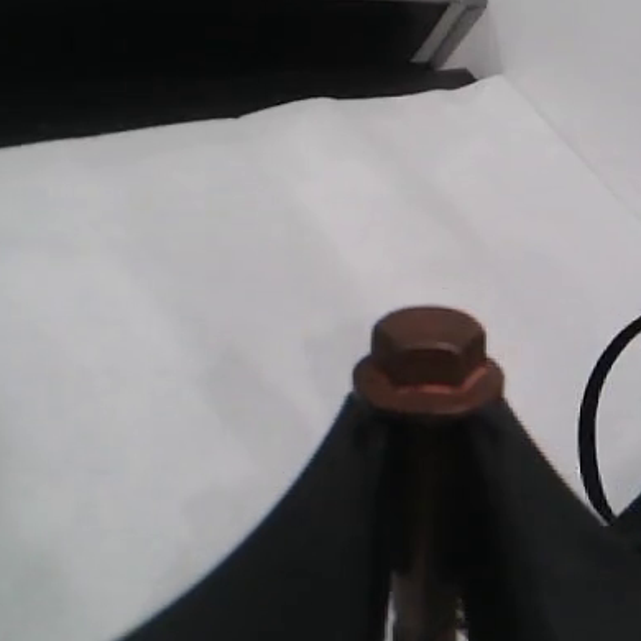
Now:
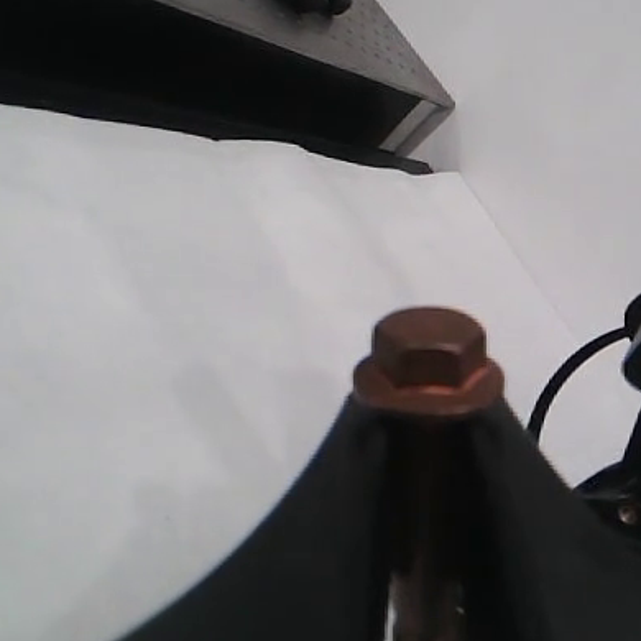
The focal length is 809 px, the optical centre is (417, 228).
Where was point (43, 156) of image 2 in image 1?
[53, 198]
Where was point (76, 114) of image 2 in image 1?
[82, 129]
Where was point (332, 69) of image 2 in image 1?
[346, 2]
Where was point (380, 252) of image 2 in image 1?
[428, 197]
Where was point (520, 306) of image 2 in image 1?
[584, 215]
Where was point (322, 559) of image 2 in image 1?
on the gripper
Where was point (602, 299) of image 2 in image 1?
out of view
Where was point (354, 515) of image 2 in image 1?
on the gripper
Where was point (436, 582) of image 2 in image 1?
on the gripper
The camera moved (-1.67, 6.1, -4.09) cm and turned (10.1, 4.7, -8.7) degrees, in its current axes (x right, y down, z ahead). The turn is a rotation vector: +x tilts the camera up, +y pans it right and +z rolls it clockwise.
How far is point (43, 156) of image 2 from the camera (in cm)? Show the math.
In image 1: (53, 198)
Lens distortion: small
Without the rotation = (53, 198) rotated by (-10.1, -4.7, 8.7) degrees = (-33, 280)
Shift in y = 280 - 156 = 124 px
Pixels from centre = 280 - 228 = 52 px
Depth = (focal length * move down - pixels from centre * move ahead) / shift = (809 * 6.1 - 52 * (-4.09)) / 124 = (4934.9 - (-212.68)) / 124 = 5147.58 / 124 = 41.5 cm
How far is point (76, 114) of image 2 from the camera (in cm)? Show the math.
In image 1: (82, 129)
Lens distortion: small
Without the rotation = (82, 129) rotated by (-10.1, -4.7, 8.7) degrees = (15, 215)
Shift in y = 215 - 114 = 101 px
Pixels from centre = 215 - 228 = -13 px
Depth = (focal length * move down - pixels from centre * move ahead) / shift = (809 * 6.1 - (-13) * (-4.09)) / 101 = (4934.9 - 53.17) / 101 = 4881.73 / 101 = 48.3 cm
